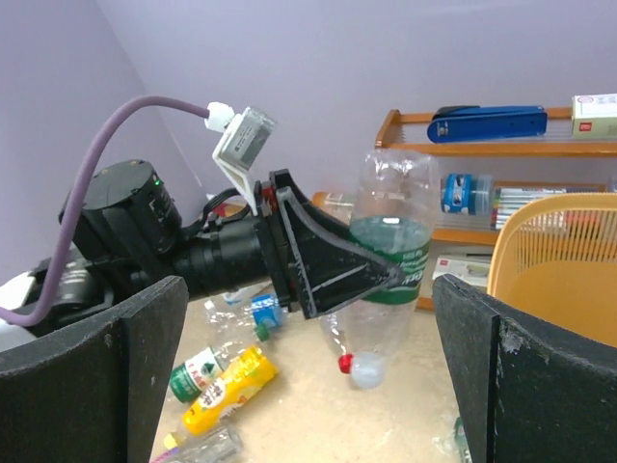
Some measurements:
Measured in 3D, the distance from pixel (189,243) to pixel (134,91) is 33 inches.
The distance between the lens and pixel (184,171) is 46 inches.
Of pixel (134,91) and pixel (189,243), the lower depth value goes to pixel (189,243).
